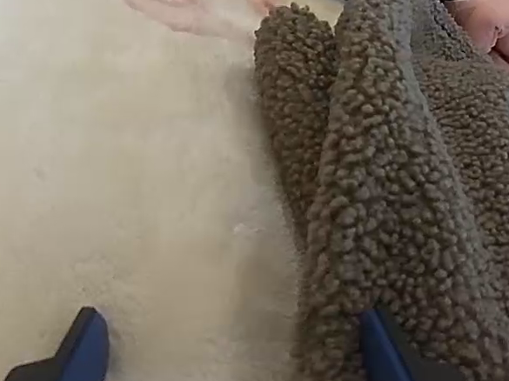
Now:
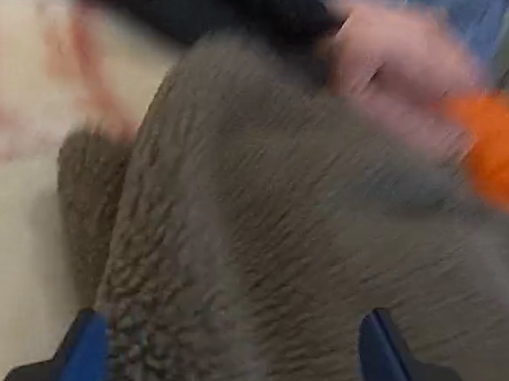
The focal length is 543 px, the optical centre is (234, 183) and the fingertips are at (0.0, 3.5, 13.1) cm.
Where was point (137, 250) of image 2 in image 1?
[365, 115]
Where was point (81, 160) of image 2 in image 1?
[292, 30]
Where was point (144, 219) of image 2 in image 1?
[372, 89]
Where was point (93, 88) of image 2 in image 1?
out of view
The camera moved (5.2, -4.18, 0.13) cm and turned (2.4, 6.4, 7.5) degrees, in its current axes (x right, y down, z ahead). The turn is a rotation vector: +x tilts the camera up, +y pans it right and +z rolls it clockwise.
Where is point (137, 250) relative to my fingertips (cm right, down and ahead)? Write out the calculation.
Same point in image 1: (365, 115)
Lens distortion: small
Corrected for the turn = (365, 115) rotated by (-2.4, -6.4, -7.5) degrees = (294, 127)
Disparity in x = 294 - 137 = 157 px
Pixels from centre = 294 - 234 = 60 px
Depth = (focal length * move right - pixels from centre * move ahead) / disparity = (543 * 5.2 - 60 * 0.13) / 157 = (2823.6 - 7.8) / 157 = 2815.8 / 157 = 17.9 cm
Right of the camera = (x - centre x) * depth / focal length = (137 - 234) * 17.9 / 543 = -3.2 cm
Down from the camera = (y - centre y) * depth / focal length = (250 - 183) * 17.9 / 543 = 2.2 cm
From the fingertips = (right, down, depth) - fingertips = (-3.2, 2.2, 17.9) - (0.0, 3.5, 13.1) = (-3.2, -1.3, 4.8) cm
Is that point where the fingertips would close? no
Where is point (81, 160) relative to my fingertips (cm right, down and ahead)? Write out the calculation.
Same point in image 1: (292, 30)
Lens distortion: small
Corrected for the turn = (292, 30) rotated by (-2.4, -6.4, -7.5) degrees = (212, 53)
Disparity in x = 212 - 81 = 131 px
Pixels from centre = 212 - 234 = -22 px
Depth = (focal length * move right - pixels from centre * move ahead) / disparity = (543 * 5.2 - (-22) * 0.13) / 131 = (2823.6 - (-2.86)) / 131 = 2826.46 / 131 = 21.6 cm
Right of the camera: about -6.3 cm
Down from the camera: about -0.9 cm
From the fingertips = (right, down, depth) - fingertips = (-6.3, -0.9, 21.6) - (0.0, 3.5, 13.1) = (-6.3, -4.4, 8.5) cm
Is that point where the fingertips would close? no
